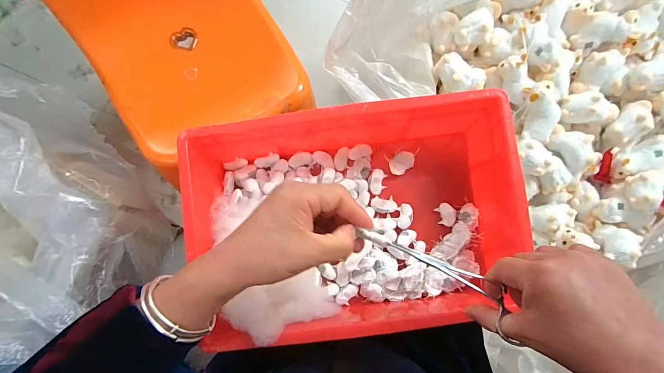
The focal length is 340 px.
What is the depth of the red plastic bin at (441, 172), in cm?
39.4
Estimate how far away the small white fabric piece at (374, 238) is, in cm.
29.4
